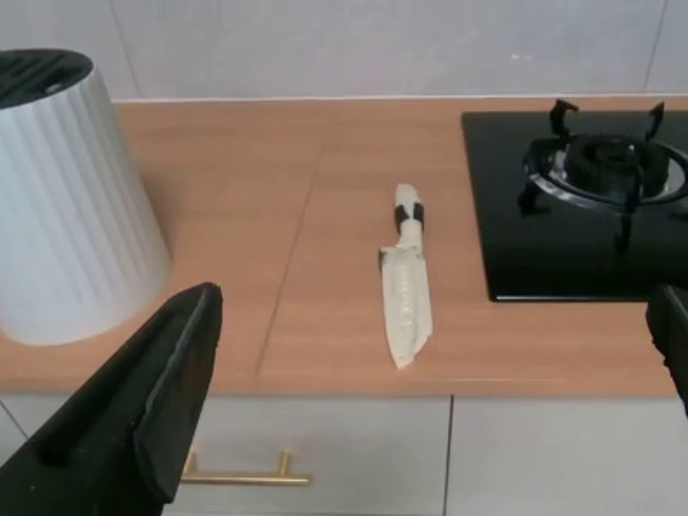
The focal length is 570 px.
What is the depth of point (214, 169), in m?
0.682
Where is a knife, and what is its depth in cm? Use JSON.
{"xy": [403, 301], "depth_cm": 47.7}
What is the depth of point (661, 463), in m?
0.564
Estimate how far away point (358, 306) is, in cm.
49.0
